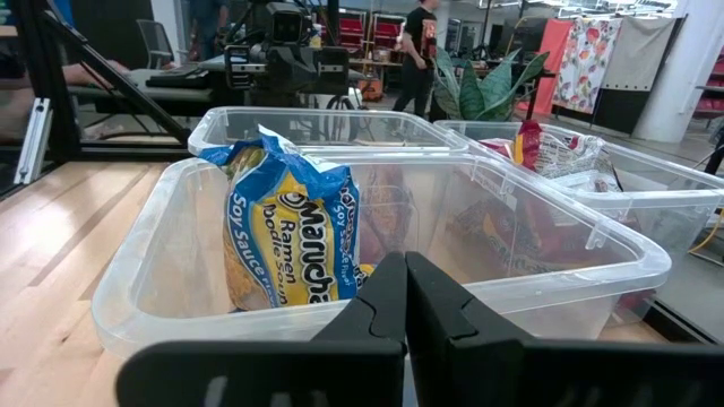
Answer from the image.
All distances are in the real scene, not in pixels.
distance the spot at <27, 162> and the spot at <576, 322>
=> 0.775m
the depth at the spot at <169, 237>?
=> 0.195m
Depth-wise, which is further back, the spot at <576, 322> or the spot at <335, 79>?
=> the spot at <335, 79>
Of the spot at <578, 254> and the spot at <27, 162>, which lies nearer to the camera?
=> the spot at <578, 254>
